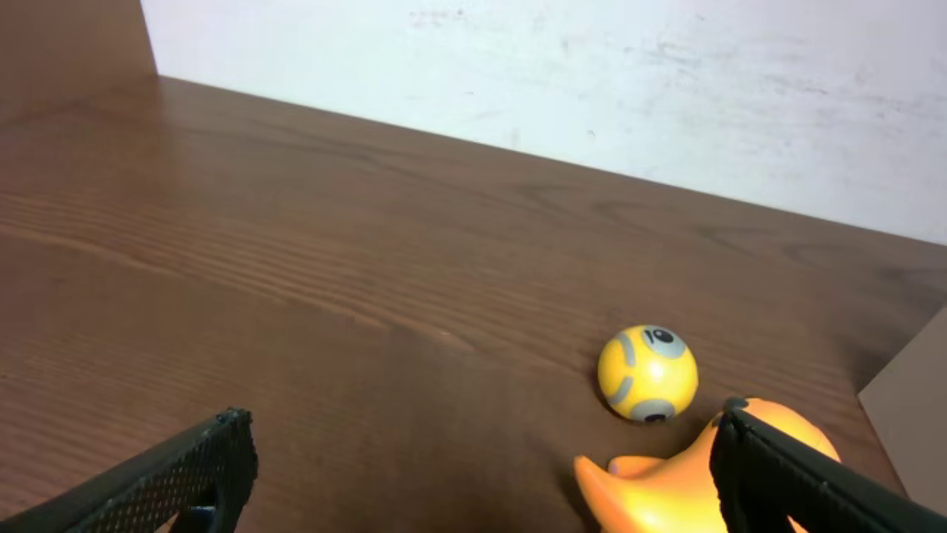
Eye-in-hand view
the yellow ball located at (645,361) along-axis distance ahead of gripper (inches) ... 6.0
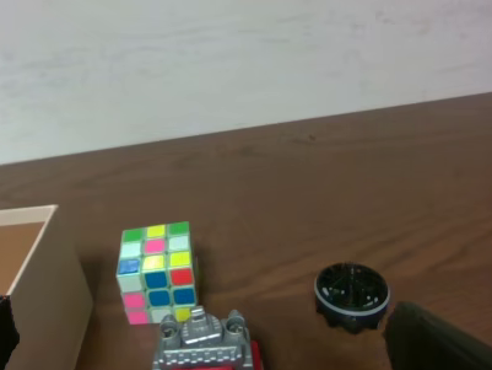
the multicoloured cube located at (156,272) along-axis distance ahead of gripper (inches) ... 6.2
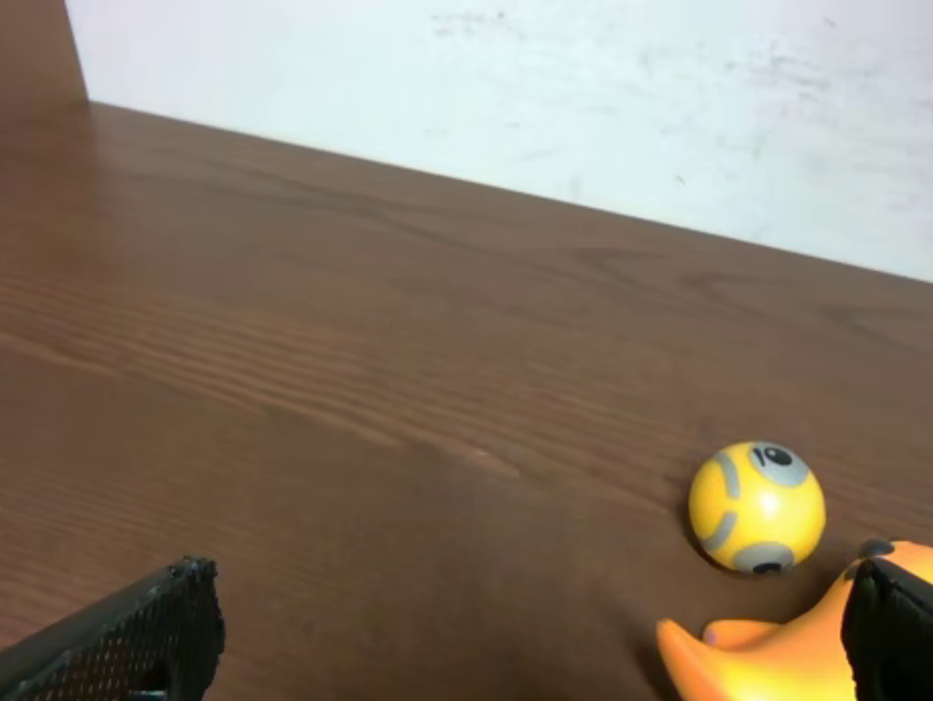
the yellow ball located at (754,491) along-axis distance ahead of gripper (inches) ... 6.0
